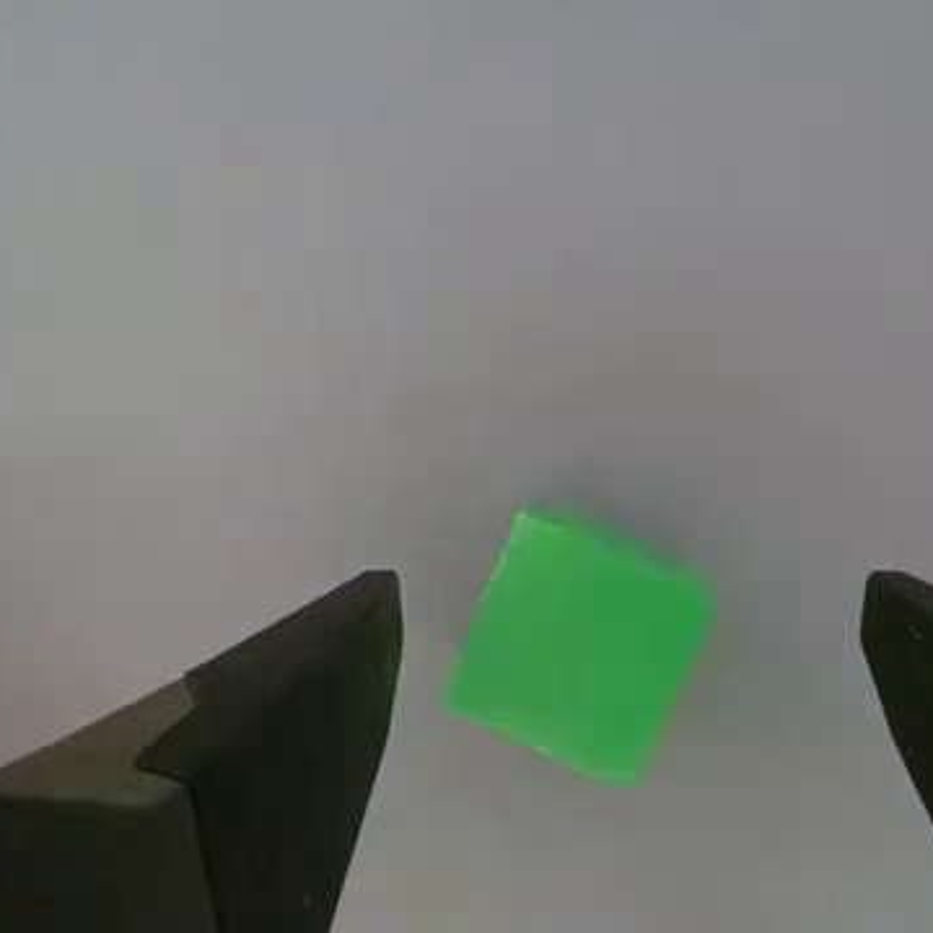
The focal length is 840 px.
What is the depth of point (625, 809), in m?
0.147
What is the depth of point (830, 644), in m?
0.144
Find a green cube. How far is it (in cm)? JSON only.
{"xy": [579, 644], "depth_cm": 11.8}
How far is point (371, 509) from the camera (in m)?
0.146
